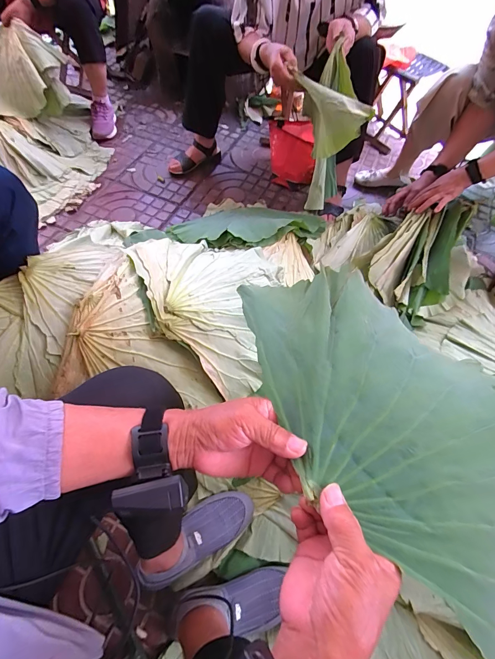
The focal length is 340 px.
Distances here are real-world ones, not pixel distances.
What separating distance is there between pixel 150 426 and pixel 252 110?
1.82 meters

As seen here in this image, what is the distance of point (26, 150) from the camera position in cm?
130.7

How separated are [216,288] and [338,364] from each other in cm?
51.1

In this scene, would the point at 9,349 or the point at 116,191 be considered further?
the point at 116,191

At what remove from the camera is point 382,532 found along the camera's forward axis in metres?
0.30

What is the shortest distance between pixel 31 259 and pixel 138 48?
1.67 m

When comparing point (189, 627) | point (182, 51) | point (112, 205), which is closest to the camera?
point (189, 627)

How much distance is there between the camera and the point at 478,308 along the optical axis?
1.11m

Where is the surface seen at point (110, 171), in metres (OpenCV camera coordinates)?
(-0.579, -0.670, 1.422)

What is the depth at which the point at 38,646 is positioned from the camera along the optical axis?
33.0 centimetres

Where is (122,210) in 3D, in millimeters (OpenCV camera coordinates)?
(-480, -457, 1295)

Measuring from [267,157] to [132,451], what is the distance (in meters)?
1.51

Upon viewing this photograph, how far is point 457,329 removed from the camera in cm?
104.2

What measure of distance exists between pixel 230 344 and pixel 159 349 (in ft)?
0.54

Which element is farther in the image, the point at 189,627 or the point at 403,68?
the point at 403,68

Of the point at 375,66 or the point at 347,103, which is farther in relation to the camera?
the point at 375,66

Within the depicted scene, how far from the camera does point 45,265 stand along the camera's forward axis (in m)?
0.78

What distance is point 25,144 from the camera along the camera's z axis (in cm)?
131.1

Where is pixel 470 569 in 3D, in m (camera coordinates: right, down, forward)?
(0.191, 0.205, 0.288)

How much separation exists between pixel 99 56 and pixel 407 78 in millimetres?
1350

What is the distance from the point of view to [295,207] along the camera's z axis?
140.4 cm

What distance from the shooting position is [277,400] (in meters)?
0.37

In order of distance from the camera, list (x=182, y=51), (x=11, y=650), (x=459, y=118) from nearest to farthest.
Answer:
(x=11, y=650) < (x=459, y=118) < (x=182, y=51)
